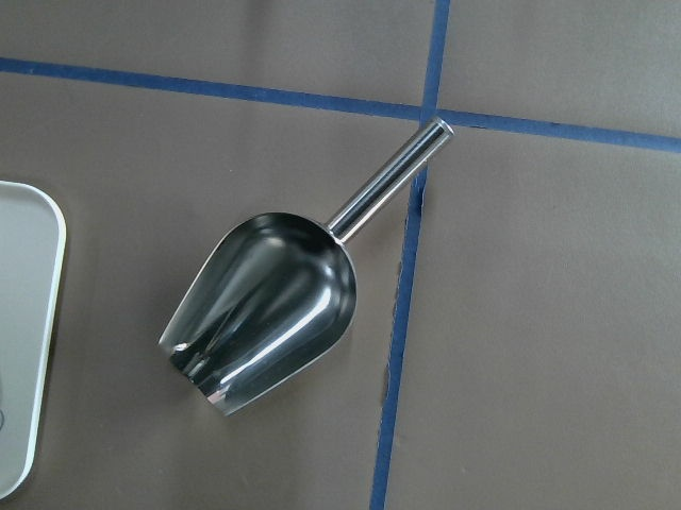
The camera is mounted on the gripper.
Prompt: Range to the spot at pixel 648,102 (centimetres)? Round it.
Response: 34 centimetres

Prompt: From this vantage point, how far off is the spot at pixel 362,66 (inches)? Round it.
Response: 14 inches

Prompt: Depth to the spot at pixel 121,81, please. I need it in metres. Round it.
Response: 0.35 metres

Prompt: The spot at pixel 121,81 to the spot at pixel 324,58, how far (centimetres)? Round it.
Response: 15 centimetres

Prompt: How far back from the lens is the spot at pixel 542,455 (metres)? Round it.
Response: 0.34 metres

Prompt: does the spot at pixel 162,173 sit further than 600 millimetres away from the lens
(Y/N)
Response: N

